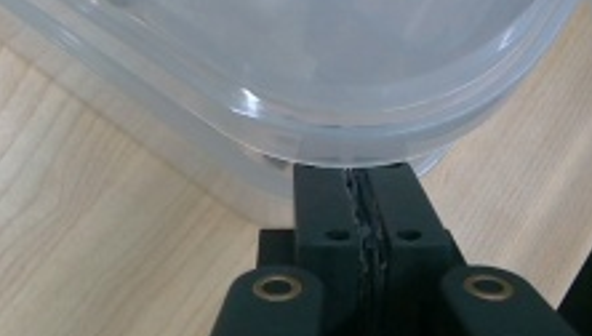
Operator: Is the surface at x=350, y=316 at a shallower depth than the surface at x=561, y=249?
Robot: Yes
Operator: What's the camera depth reading for the surface at x=30, y=276?
Robot: Roughly 21.2 centimeters
Operator: Relative to the camera, is the surface at x=121, y=214 nearer than the surface at x=494, y=284?
Robot: No
Operator: Which of these two is further from the camera: the surface at x=497, y=292, the surface at x=148, y=121?
Robot: The surface at x=148, y=121
Operator: Estimate how far the surface at x=350, y=316 lies from the surface at x=148, y=121 in the physical scene.
Robot: Roughly 16.1 centimeters
